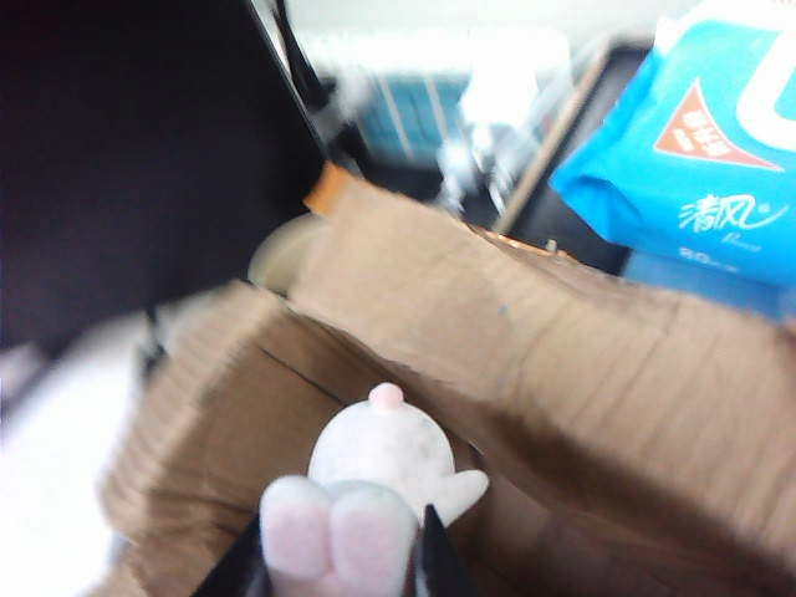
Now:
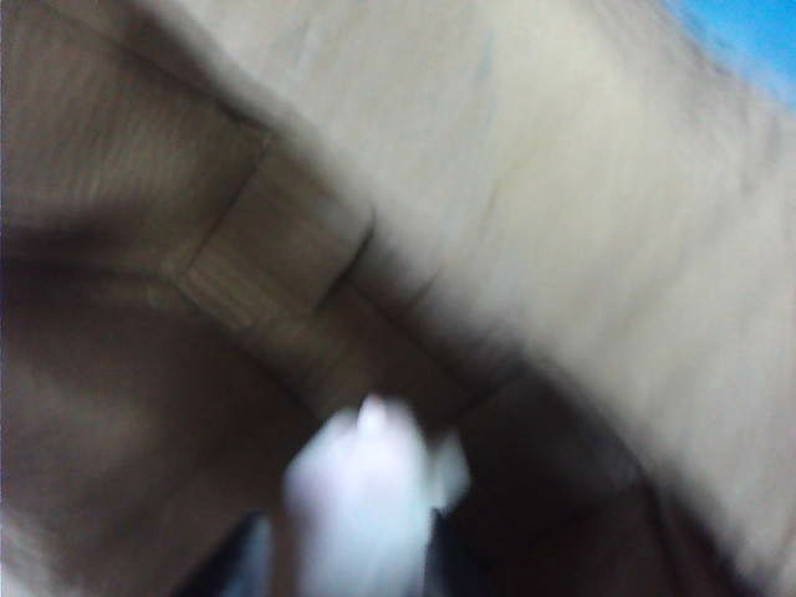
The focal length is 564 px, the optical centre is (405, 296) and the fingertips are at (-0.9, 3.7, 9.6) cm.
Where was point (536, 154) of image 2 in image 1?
[541, 340]
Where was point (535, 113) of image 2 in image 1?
[537, 325]
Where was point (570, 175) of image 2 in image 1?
[562, 344]
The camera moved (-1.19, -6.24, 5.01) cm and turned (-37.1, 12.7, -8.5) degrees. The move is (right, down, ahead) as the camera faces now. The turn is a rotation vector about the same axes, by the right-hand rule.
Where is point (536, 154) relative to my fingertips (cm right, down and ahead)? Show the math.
In image 1: (541, 340)
Lens distortion: small
With the camera's turn undone = (541, 340) rotated by (37.1, -12.7, 8.5) degrees = (443, -46)
Disparity in y = -46 − 154 = -200 px
Pixels from centre = -46 − 296 = -342 px
Depth = (focal length × move down − pixels from centre × move ahead) / disparity = (564 × (-6.24) − (-342) × 5.01) / (-200) = (-3519.36 − (-1713.42)) / (-200) = -1805.94 / (-200) = 9.0 cm
Right of the camera = (x − centre x) × depth / focal length = (536 − 405) × 9.0 / 564 = 2.1 cm
Down from the camera = (y − centre y) × depth / focal length = (154 − 296) × 9.0 / 564 = -2.3 cm
Offset = (right, down, depth) − fingertips = (2.1, -2.3, 9.0) − (-0.9, 3.7, 9.6) = (3.0, -6.0, -0.6) cm
Between the fingers? no
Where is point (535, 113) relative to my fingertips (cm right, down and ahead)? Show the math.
In image 1: (537, 325)
Lens distortion: small
With the camera's turn undone = (537, 325) rotated by (37.1, -12.7, 8.5) degrees = (443, -67)
Disparity in y = -67 − 113 = -180 px
Pixels from centre = -67 − 296 = -363 px
Depth = (focal length × move down − pixels from centre × move ahead) / disparity = (564 × (-6.24) − (-363) × 5.01) / (-180) = (-3519.36 − (-1818.63)) / (-180) = -1700.73 / (-180) = 9.4 cm
Right of the camera = (x − centre x) × depth / focal length = (535 − 405) × 9.4 / 564 = 2.2 cm
Down from the camera = (y − centre y) × depth / focal length = (113 − 296) × 9.4 / 564 = -3.1 cm
Offset = (right, down, depth) − fingertips = (2.2, -3.1, 9.4) − (-0.9, 3.7, 9.6) = (3.1, -6.8, -0.2) cm
Between the fingers? no
